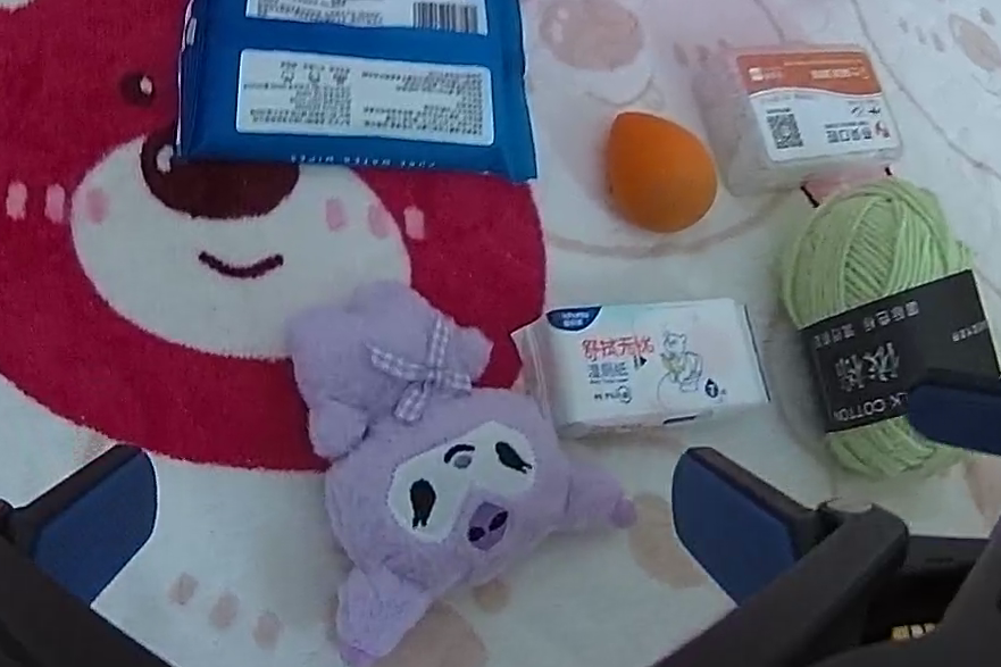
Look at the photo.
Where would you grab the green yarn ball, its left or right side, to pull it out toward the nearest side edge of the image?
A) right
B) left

A) right

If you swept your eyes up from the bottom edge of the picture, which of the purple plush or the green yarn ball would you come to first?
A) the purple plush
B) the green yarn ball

A) the purple plush

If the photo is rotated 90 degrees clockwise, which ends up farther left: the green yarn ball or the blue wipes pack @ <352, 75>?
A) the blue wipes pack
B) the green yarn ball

B) the green yarn ball

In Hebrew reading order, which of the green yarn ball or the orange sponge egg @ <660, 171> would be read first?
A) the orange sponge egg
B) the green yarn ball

B) the green yarn ball

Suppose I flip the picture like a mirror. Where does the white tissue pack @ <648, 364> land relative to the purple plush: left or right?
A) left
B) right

A) left

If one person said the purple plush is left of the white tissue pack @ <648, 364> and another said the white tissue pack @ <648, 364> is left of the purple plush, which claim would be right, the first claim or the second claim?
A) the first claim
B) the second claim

A) the first claim

